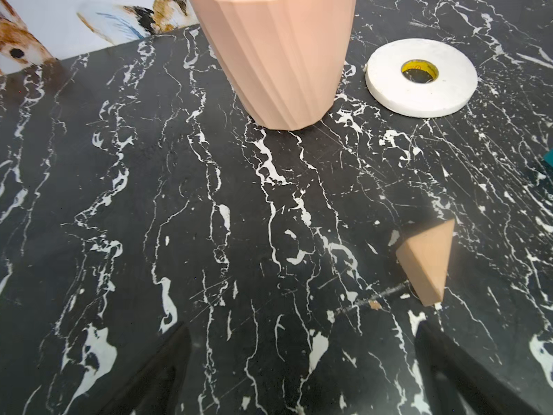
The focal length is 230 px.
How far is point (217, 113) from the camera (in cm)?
27.5
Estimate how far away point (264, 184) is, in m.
0.225
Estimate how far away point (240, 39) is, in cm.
16.1
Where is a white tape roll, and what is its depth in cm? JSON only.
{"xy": [436, 98], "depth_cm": 24.6}
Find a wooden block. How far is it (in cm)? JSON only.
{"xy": [422, 254], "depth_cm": 15.5}
